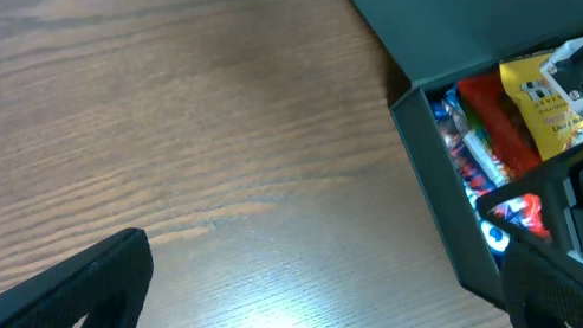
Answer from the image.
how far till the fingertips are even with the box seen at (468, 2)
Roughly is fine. approx. 29 centimeters
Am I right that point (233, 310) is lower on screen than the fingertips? yes
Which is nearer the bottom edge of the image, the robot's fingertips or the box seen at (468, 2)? the robot's fingertips
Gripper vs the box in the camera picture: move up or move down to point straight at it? up
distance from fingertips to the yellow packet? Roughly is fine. approx. 29 centimeters
